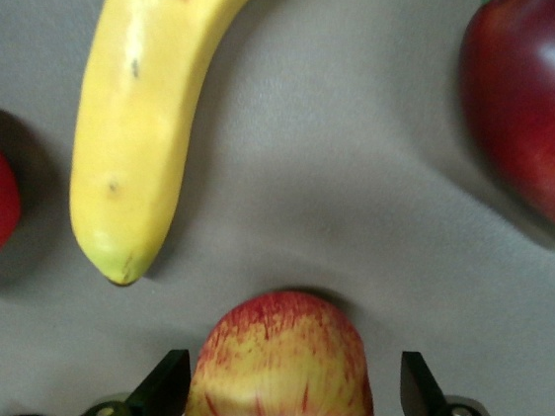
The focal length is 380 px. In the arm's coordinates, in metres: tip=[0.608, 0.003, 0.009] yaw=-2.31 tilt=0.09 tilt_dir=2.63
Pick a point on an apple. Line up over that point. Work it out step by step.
Apple: at (281, 384)
Spot straight below the gripper: (295, 374)
Error right in the picture ≈ -0.001 m
Error up in the picture ≈ 0.026 m (as if seen from straight overhead; perspective puts the point's pixel below the landing spot)
Picture right, in the arm's axes = (cos(yaw), sin(yaw)) = (cos(-2.31), sin(-2.31)) = (-0.674, -0.739)
Picture up, in the arm's axes = (-sin(yaw), cos(yaw)) = (0.739, -0.674)
Move = error right · picture right + error up · picture up = -0.001 · (-0.674, -0.739) + 0.026 · (0.739, -0.674) = (0.020, -0.017) m
Goal = tip + move = (0.608, 0.003) + (0.020, -0.017) = (0.628, -0.014) m
Distance to move = √(0.020² + (-0.017)²) = 0.026 m
Lined up to begin with (within 0.02 m)? 0.026 ≥ 0.02, so no
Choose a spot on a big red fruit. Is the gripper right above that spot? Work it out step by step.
Big red fruit: at (552, 118)
Spot straight below the gripper: (295, 374)
Error right in the picture ≈ 0.078 m
Error up in the picture ≈ 0.101 m
Picture right, in the arm's axes = (cos(yaw), sin(yaw)) = (cos(-2.31), sin(-2.31)) = (-0.674, -0.739)
Picture up, in the arm's axes = (-sin(yaw), cos(yaw)) = (0.739, -0.674)
Move = error right · picture right + error up · picture up = 0.078 · (-0.674, -0.739) + 0.101 · (0.739, -0.674) = (0.022, -0.126) m
Goal = tip + move = (0.608, 0.003) + (0.022, -0.126) = (0.630, -0.123) m
Distance to move = √(0.022² + (-0.126)²) = 0.128 m
Lined up (within 0.02 m)? 0.128 ≥ 0.02, so no
